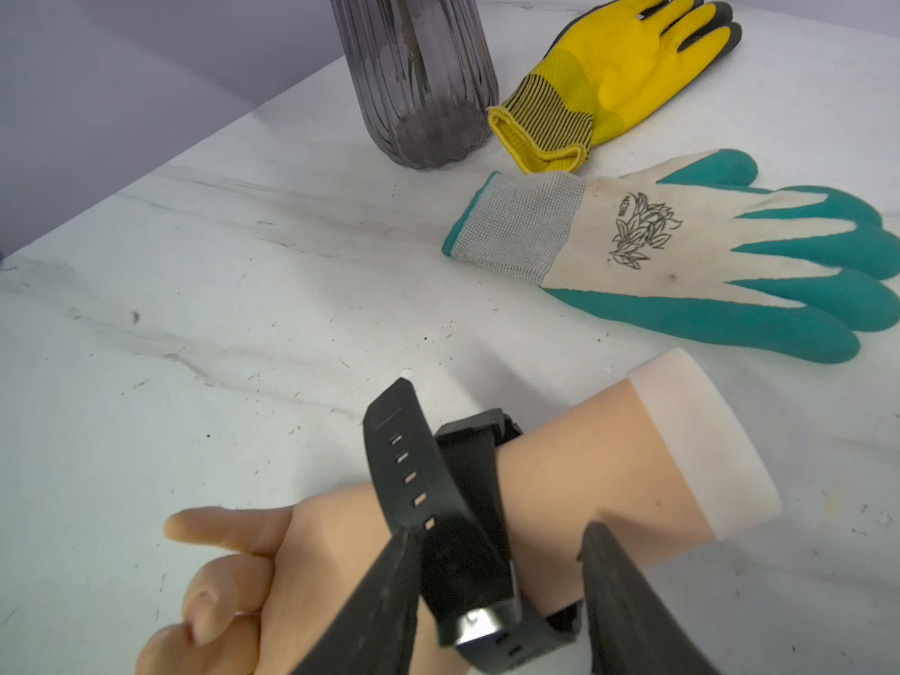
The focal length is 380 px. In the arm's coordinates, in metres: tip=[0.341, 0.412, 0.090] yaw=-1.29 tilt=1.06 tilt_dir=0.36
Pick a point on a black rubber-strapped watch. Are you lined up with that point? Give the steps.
Black rubber-strapped watch: at (460, 525)
Spot straight below the gripper: (501, 548)
Error right in the picture ≈ -0.010 m
Error up in the picture ≈ 0.005 m
Picture right, in the arm's axes = (cos(yaw), sin(yaw)) = (cos(-1.29), sin(-1.29)) = (0.277, -0.961)
Picture up, in the arm's axes = (-sin(yaw), cos(yaw)) = (0.961, 0.277)
Move = error right · picture right + error up · picture up = -0.010 · (0.277, -0.961) + 0.005 · (0.961, 0.277) = (0.002, 0.011) m
New position = tip + move = (0.341, 0.412) + (0.002, 0.011) = (0.343, 0.423) m
Distance to move = √(0.002² + 0.011²) = 0.011 m
Lined up (within 0.02 m)? 0.011 < 0.02, so yes
